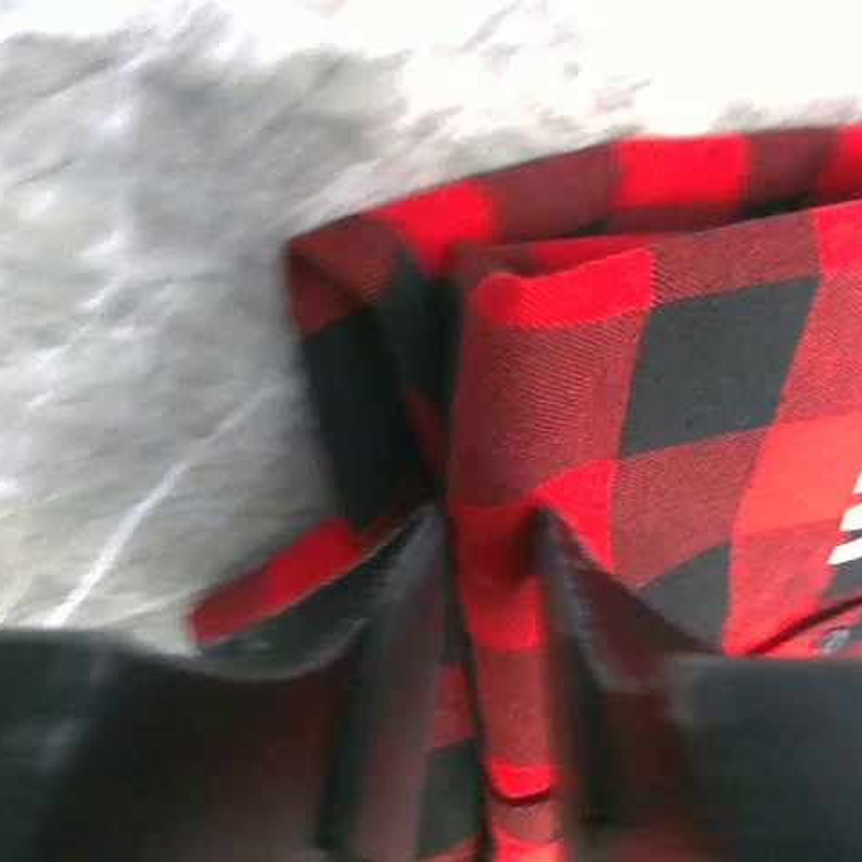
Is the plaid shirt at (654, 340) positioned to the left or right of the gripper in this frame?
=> Right.
